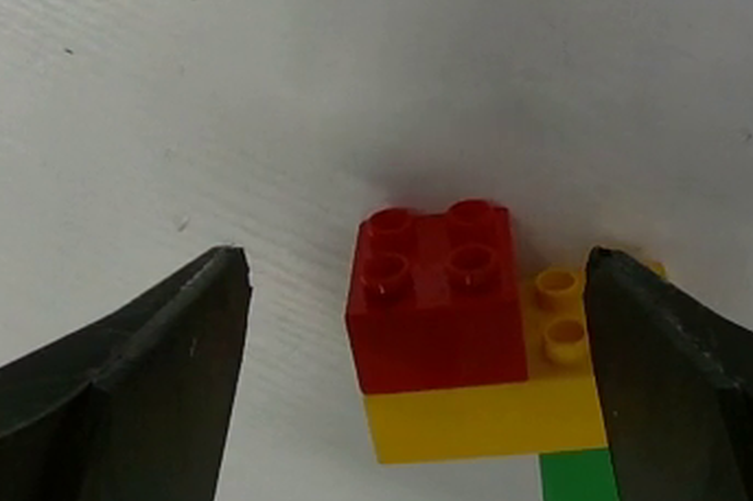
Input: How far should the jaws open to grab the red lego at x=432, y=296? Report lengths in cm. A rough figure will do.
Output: About 3 centimeters
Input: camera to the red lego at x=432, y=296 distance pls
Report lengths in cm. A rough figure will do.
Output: About 15 centimeters
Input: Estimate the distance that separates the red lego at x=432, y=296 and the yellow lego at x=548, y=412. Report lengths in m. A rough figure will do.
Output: About 0.03 meters
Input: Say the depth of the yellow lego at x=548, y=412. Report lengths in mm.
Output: About 160 millimeters
